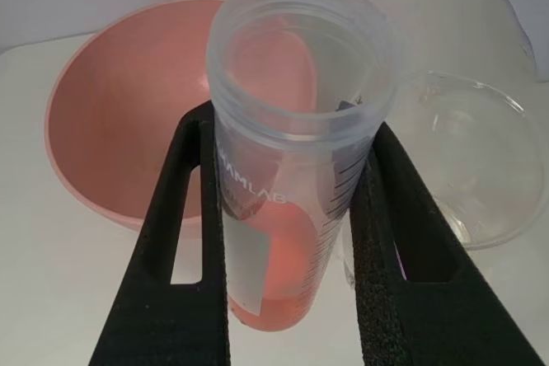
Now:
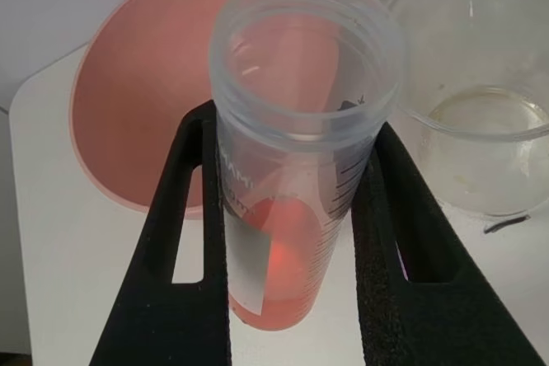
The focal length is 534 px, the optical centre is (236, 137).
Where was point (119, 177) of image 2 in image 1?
[79, 170]
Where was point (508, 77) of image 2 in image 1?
[447, 191]
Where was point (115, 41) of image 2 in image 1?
[115, 45]
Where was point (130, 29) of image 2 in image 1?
[132, 39]
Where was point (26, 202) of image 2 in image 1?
out of view
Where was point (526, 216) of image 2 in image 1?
hidden
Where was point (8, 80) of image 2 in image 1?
out of view
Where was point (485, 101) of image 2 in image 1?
hidden
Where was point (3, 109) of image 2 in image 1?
out of view
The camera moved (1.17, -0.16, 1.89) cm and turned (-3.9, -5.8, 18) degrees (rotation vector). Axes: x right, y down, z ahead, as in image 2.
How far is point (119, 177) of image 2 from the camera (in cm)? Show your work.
Match in image 1: (79, 170)
Lens distortion: small
Corrected for the turn = (79, 170) rotated by (3.9, 5.8, -18) degrees = (148, 171)
Disparity in x = 148 - 119 = 29 px
Pixels from centre = 148 - 236 = -88 px
Depth = (focal length × move right - pixels from centre × move ahead) / disparity = (534 × 1.17 - (-88) × 1.89) / 29 = (624.78 - (-166.32)) / 29 = 791.1 / 29 = 27.3 cm
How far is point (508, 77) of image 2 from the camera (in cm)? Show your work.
Match in image 1: (447, 191)
Lens distortion: small
Corrected for the turn = (447, 191) rotated by (3.9, 5.8, -18) degrees = (512, 77)
Disparity in x = 512 - 508 = 4 px, too small to triangulate
Depth by eye ≈ 28.3 cm
